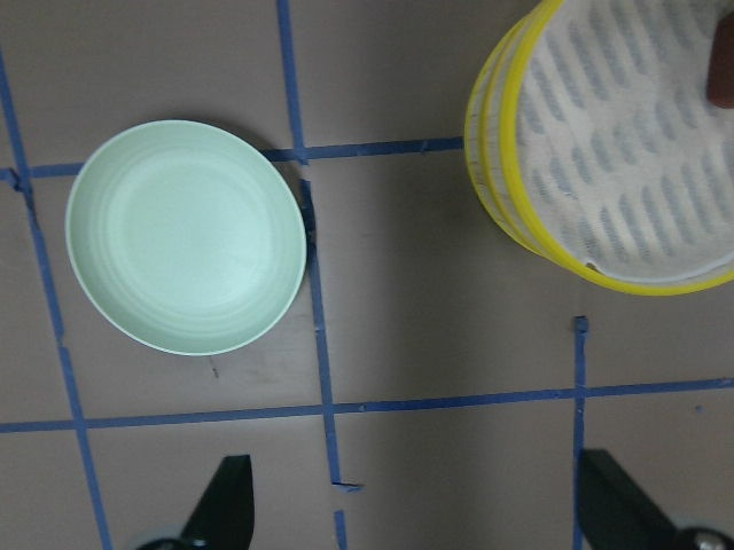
Estimate the camera's range to point (279, 409). Use centimetres. Digits only. 51.0
How far into the scene is point (170, 493), counting from the camera in centimetres? Digits only. 53.0
How much farther from the viewer is point (406, 158) than point (680, 38) in centimetres? Digits only. 10.2
Checking: how far is point (231, 95) from my camera right now in centimetres? Digits only. 44.2
How far is point (517, 297) from where the picture was taken in centimetres? Digits only. 48.5
how far away is point (510, 444) from the camera in this shot
Use centimetres. Digits only. 52.0
How far apart are point (680, 38) and point (231, 95) in real space, point to point in centimetres? Digits only. 33.5
